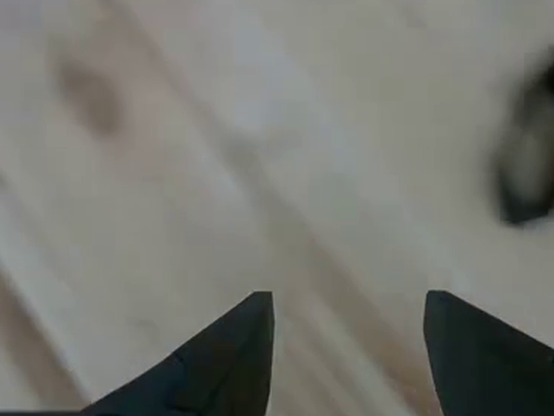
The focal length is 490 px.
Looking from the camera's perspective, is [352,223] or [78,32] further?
[78,32]

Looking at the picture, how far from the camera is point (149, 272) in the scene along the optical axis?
177mm

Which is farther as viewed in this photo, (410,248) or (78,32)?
(78,32)

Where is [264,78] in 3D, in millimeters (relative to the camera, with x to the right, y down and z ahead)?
(-4, -48, 184)

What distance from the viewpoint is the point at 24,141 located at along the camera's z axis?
19.3cm

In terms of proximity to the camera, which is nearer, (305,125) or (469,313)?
(469,313)

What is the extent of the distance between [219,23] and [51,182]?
8.7 cm

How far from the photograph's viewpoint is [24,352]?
0.585 feet

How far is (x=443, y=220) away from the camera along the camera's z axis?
167mm

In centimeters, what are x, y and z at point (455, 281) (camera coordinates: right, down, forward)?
(6.2, 2.5, 16.3)

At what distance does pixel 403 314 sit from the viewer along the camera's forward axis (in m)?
0.163

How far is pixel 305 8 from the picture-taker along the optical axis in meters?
0.187

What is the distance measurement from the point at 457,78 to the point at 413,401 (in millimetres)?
115

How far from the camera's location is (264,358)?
89 mm

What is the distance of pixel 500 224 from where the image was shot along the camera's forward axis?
6.45 inches

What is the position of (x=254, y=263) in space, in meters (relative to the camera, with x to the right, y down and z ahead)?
(-0.008, 0.020, 0.173)

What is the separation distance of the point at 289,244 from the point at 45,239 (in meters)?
0.090

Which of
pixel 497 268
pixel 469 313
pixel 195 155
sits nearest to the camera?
pixel 469 313

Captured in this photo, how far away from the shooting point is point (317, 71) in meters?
0.182

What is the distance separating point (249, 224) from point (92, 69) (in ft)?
0.285

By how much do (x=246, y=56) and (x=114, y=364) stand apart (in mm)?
122

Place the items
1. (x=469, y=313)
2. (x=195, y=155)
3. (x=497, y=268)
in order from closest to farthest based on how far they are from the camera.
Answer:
(x=469, y=313)
(x=497, y=268)
(x=195, y=155)

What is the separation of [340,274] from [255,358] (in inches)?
3.57
